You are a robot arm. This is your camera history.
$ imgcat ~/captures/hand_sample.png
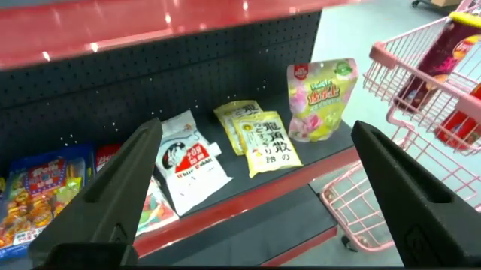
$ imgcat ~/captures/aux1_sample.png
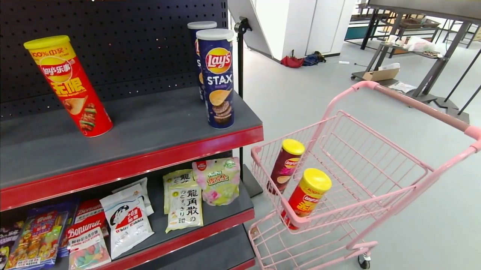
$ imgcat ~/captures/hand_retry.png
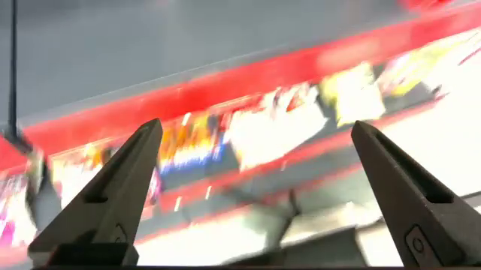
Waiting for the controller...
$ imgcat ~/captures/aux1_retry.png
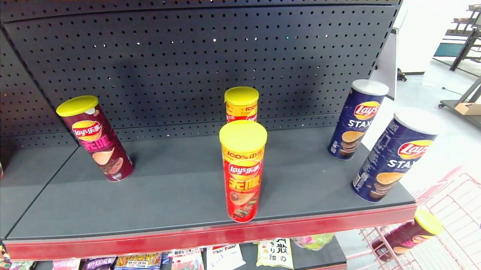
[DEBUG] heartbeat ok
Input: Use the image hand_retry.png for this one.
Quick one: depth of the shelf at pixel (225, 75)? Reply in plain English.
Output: The shelf at pixel (225, 75) is at a depth of 10 in.
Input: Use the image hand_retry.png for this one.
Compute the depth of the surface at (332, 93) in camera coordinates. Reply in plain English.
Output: From where the picture was taken, the surface at (332, 93) is about 27 in away.
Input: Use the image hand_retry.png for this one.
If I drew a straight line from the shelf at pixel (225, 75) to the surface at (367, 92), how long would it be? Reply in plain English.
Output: The distance of the shelf at pixel (225, 75) from the surface at (367, 92) is about 23 in.
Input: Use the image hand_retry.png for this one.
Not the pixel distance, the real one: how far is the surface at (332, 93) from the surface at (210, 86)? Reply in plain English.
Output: The surface at (332, 93) and the surface at (210, 86) sit about 21 in from each other.
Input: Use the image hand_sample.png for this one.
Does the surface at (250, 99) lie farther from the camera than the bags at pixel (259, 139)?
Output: Yes.
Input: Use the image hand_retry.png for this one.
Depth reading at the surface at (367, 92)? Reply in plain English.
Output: Along the camera's viewing axis, the surface at (367, 92) is 28 in out.
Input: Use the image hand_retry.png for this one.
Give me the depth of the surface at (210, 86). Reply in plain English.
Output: From the lens, the surface at (210, 86) is about 10 in away.
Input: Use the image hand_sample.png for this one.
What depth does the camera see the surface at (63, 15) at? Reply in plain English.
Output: Relative to the camera, the surface at (63, 15) sits at a depth of 8 in.
